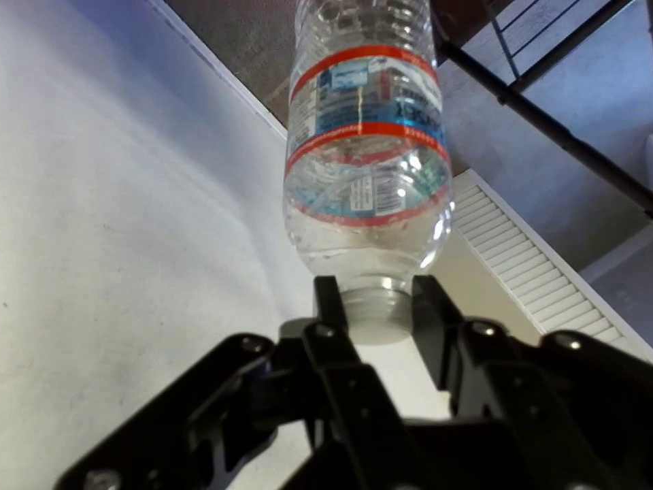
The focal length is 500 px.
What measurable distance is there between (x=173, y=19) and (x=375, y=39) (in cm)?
111.6

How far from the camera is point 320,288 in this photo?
15.6 centimetres

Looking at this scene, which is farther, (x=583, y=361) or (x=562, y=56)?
(x=562, y=56)

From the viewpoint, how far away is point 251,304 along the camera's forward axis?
48.4 cm

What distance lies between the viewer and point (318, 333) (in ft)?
0.412

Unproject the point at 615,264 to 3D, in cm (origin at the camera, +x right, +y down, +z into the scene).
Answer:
(170.0, 11.5, 310.0)

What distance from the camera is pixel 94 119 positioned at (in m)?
0.457

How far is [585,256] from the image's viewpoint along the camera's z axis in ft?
9.862

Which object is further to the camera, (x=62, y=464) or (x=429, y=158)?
(x=62, y=464)

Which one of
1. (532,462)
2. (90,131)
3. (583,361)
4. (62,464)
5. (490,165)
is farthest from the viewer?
(490,165)

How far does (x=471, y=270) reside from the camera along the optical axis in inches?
49.93

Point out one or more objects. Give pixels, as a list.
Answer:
- water bottle [366,171]

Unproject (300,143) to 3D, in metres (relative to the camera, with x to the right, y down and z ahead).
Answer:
(-0.010, -0.038, 0.189)

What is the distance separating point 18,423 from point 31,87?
30.8 centimetres

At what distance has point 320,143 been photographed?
183mm

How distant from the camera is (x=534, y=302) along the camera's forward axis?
61.64 inches

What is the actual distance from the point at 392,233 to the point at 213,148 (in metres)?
0.624

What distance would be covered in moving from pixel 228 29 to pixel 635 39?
1550 millimetres
